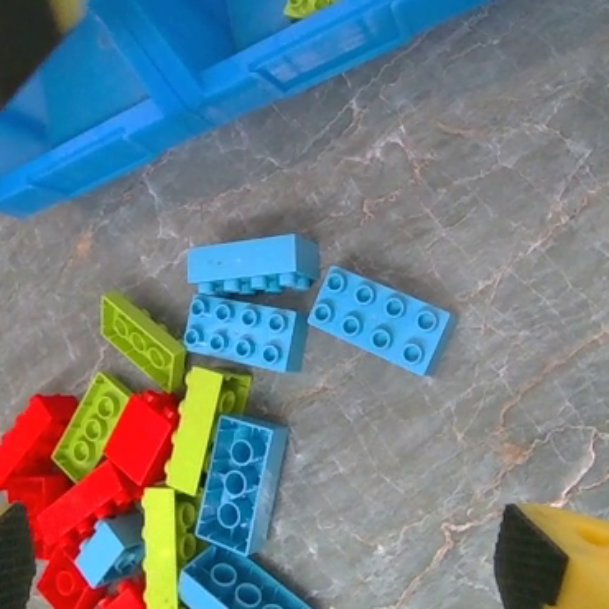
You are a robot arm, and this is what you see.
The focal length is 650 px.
If you pan a magnifier downward starting at the photo's top edge, which of the small yellow-green studded brick at (127, 328) or the light-blue studded plastic brick at (226, 588) does it pass over first? the small yellow-green studded brick
Which way would a fan aimed from the light blue studded plastic brick at (251, 445) at the small yellow-green studded brick at (127, 328) push the air, left or right as seen by the camera? left
Were the small yellow-green studded brick at (127, 328) and the light blue studded plastic brick at (251, 445) swapped, would the camera then see the small yellow-green studded brick at (127, 328) to the left or right of the light blue studded plastic brick at (251, 445)? right
Looking from the bottom of the picture upward, is the light-blue studded plastic brick at (226, 588) seen earlier than the light blue studded plastic brick at (251, 445)? yes
Scrolling through this picture from its upper end, which of the small yellow-green studded brick at (127, 328) or the light blue studded plastic brick at (251, 445) do you come across first? the small yellow-green studded brick
